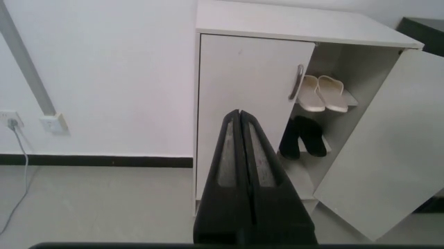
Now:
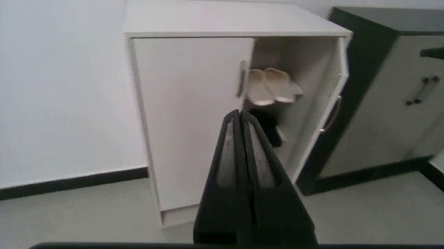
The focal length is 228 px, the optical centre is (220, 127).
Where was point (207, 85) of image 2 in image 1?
[262, 85]
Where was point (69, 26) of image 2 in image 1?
[143, 20]
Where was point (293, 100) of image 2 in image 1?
[345, 110]
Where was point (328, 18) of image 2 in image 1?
[396, 28]
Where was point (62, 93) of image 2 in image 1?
[127, 80]
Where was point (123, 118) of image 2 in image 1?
[174, 109]
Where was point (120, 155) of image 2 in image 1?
[165, 143]
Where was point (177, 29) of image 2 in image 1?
[243, 29]
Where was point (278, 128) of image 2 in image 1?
[324, 137]
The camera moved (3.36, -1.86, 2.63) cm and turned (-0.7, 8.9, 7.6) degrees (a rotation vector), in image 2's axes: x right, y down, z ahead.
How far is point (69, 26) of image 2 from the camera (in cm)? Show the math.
Same point in image 1: (143, 20)
Lens distortion: small
Without the rotation = (143, 20) rotated by (0.7, -8.9, -7.6) degrees = (85, 23)
Disparity in x = 85 − 69 = 16 px
Pixels from centre = 85 − 220 = -135 px
Depth = (focal length × move right − pixels from centre × move ahead) ÷ disparity = (228 × 3.36 − (-135) × 2.63) ÷ 16 = (766.08 − (-355.05)) ÷ 16 = 1121.13 ÷ 16 = 70.1 cm
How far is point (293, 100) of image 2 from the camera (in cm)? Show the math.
Same point in image 1: (345, 110)
Lens distortion: small
Without the rotation = (345, 110) rotated by (0.7, -8.9, -7.6) degrees = (299, 95)
Disparity in x = 299 − 293 = 6 px, too small to triangulate
Estimated depth ≈ 71.7 cm
